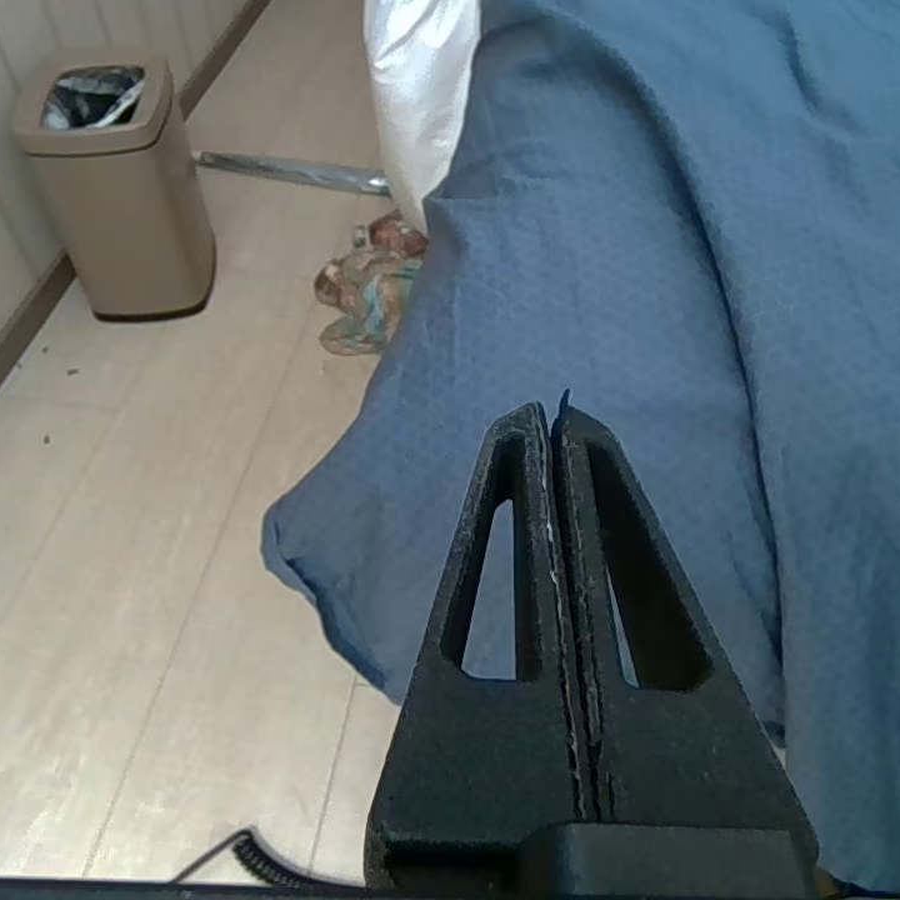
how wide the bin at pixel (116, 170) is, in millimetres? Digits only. 199
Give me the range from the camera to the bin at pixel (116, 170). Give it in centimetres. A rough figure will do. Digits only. 104
